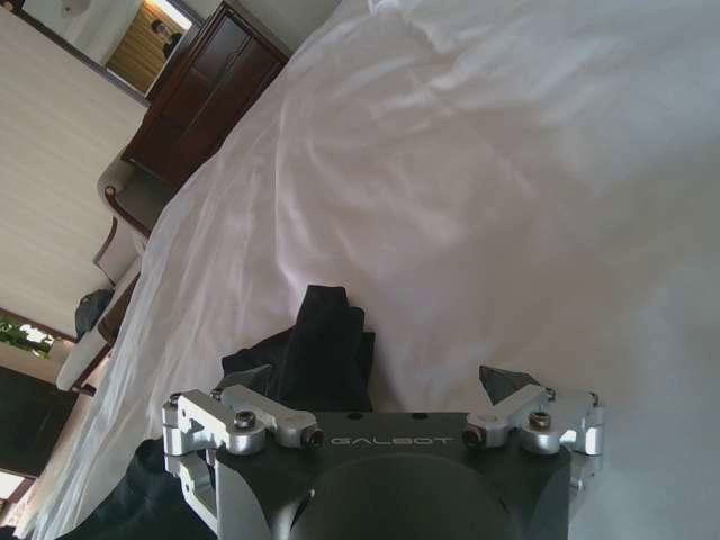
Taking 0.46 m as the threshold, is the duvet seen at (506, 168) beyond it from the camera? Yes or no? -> No.
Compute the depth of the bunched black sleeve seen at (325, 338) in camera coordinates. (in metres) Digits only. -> 0.314
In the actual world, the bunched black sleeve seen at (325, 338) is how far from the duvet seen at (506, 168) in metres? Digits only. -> 0.172
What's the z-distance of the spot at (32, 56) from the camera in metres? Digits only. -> 2.782
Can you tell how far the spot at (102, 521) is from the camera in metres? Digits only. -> 0.462
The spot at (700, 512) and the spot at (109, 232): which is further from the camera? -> spot at (109, 232)
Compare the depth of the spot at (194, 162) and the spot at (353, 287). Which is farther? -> spot at (194, 162)
